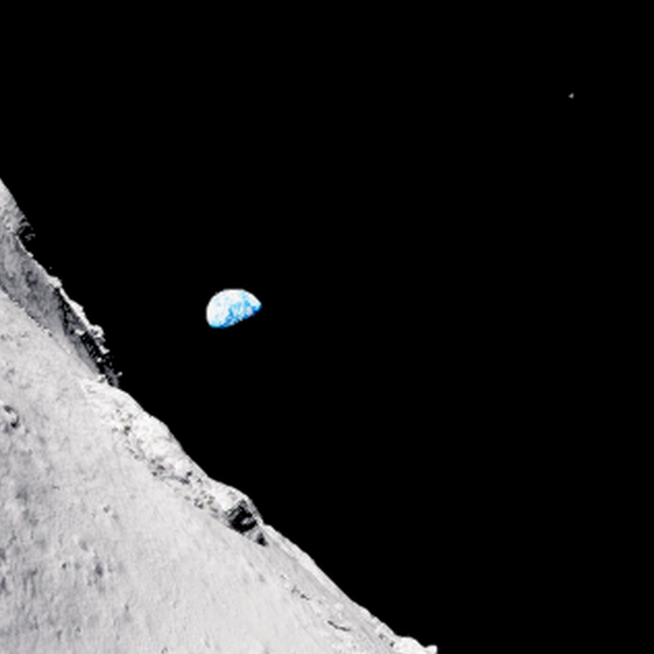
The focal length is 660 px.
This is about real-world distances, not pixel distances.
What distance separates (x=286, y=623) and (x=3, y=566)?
17.4 metres

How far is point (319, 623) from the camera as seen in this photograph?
109 ft

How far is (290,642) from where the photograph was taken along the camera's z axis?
2819cm

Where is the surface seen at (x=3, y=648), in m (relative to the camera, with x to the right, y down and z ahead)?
(-7.15, 7.13, 12.93)

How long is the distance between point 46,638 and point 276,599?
1861 centimetres

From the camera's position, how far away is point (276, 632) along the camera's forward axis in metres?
28.1

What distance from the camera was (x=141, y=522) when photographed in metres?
27.6

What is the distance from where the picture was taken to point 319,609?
34.4 metres

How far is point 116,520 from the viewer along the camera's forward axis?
25486 millimetres

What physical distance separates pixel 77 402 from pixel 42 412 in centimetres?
845

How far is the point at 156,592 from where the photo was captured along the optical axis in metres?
22.7

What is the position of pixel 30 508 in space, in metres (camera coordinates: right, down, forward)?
(-9.71, 5.93, 19.77)

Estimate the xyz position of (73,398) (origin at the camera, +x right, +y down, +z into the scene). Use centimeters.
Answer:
(-1533, 434, 3760)

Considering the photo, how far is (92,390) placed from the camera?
41.7 m

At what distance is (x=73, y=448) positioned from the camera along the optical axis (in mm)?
28723
